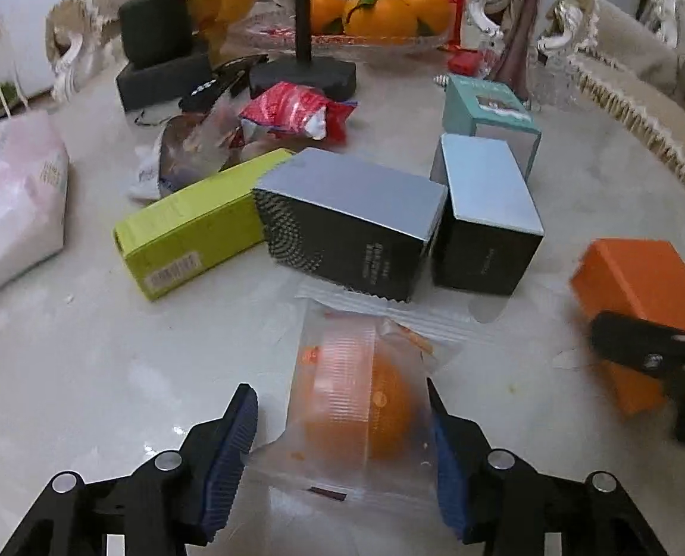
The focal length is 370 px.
1. which is deeper pixel (304, 9) or pixel (247, 41)
pixel (247, 41)
2. For this image, determine the depth of pixel (393, 382).
9.7 cm
3. From where this photo was taken, how far away is pixel (530, 185)?
22.3 cm
